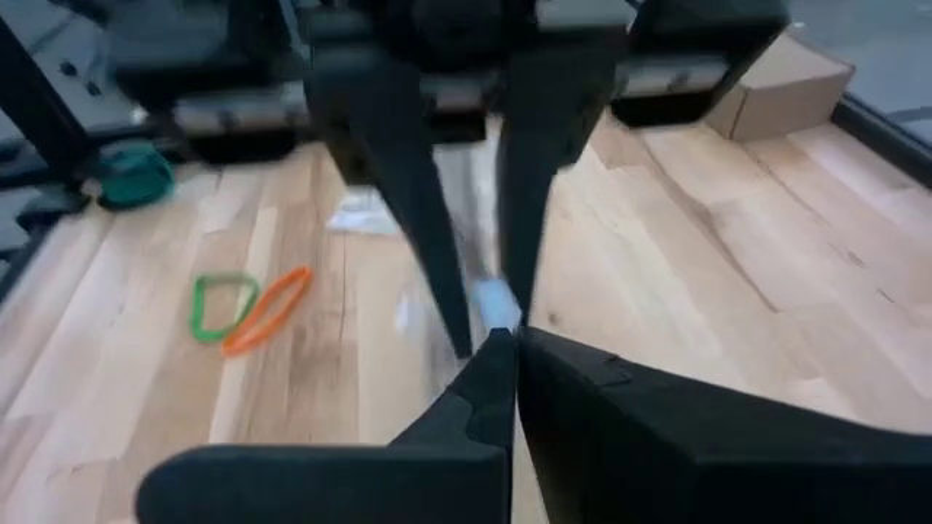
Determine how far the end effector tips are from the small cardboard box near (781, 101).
approximately 17.1 inches

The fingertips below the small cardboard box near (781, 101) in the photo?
yes

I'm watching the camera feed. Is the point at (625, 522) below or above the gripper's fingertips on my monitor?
below

